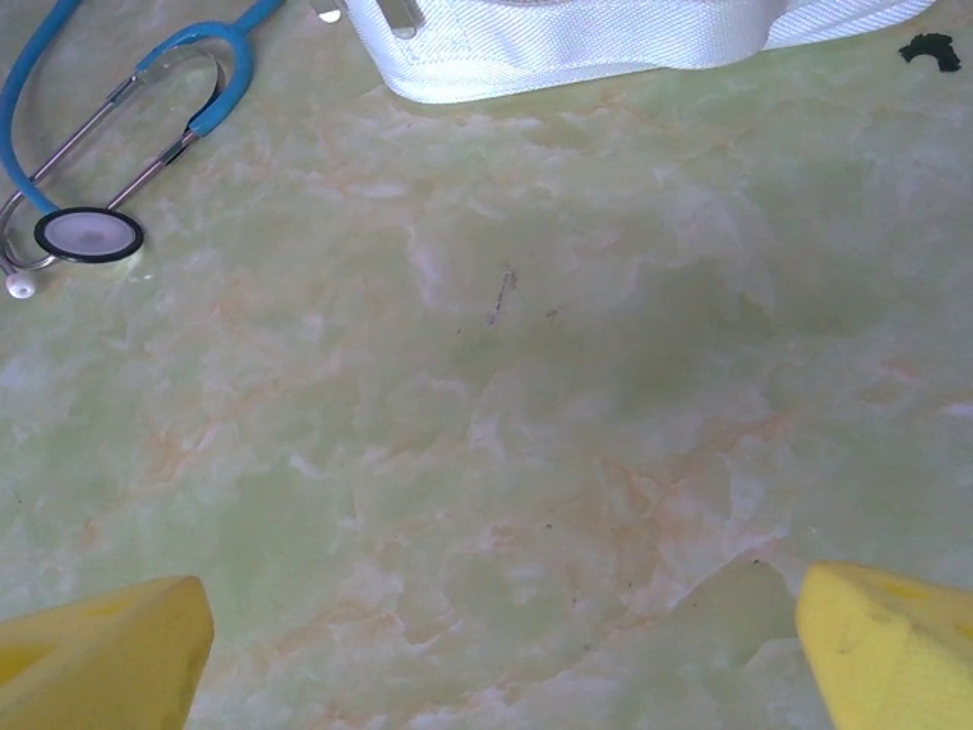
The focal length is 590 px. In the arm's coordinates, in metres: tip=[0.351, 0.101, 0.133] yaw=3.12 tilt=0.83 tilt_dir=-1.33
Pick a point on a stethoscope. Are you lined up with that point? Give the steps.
Stethoscope: at (82, 234)
Where the gripper would land if it went straight down: (597, 590)
Gap right in the image ~ -0.239 m
Gap up in the image ~ 0.170 m
Image right, in the arm's axes = (cos(yaw), sin(yaw)) = (cos(3.12), sin(3.12)) = (-1.000, 0.022)
Image up, in the arm's axes = (-sin(yaw), cos(yaw)) = (-0.022, -1.000)
Move = gap right * image right + gap up * image up = -0.239 * (-1.000, 0.022) + 0.170 * (-0.022, -1.000) = (0.235, -0.175) m
Goal = tip + move = (0.351, 0.101) + (0.235, -0.175) = (0.586, -0.074) m
Distance to move = sqrt(0.235**2 + (-0.175)**2) = 0.293 m
Lined up (within 0.02 m)? 0.293 >= 0.02, so no
